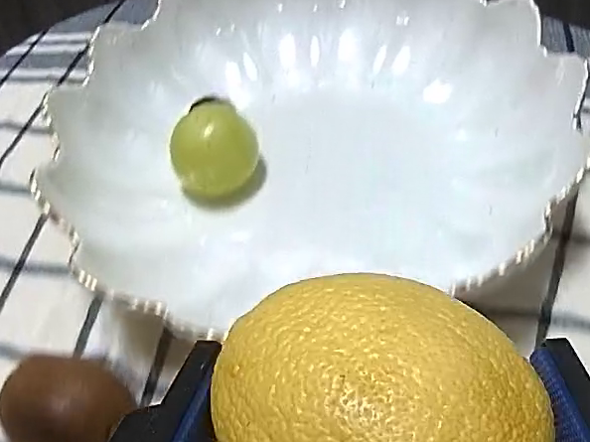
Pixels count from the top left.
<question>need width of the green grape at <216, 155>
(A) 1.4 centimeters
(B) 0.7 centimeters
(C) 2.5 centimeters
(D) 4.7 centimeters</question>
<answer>D</answer>
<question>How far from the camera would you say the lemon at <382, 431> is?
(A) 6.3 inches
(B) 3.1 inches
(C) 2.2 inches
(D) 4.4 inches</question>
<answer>B</answer>
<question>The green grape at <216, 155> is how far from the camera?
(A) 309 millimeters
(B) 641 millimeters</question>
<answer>A</answer>
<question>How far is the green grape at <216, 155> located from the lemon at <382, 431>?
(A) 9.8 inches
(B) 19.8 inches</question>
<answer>A</answer>
